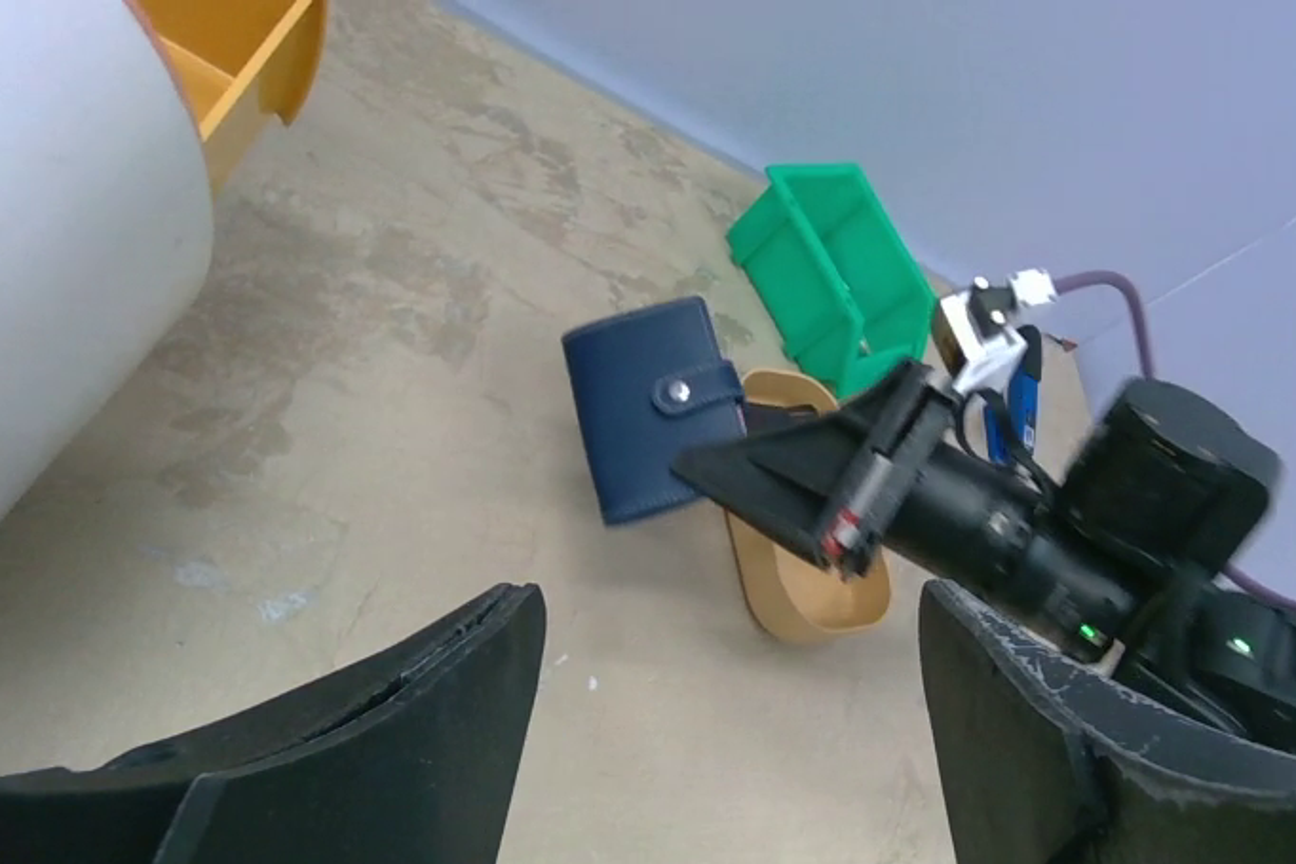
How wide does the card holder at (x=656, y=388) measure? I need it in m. 0.080 m
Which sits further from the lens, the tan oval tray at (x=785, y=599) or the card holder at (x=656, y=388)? The tan oval tray
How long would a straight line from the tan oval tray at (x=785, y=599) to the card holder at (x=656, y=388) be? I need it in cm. 17.3 cm
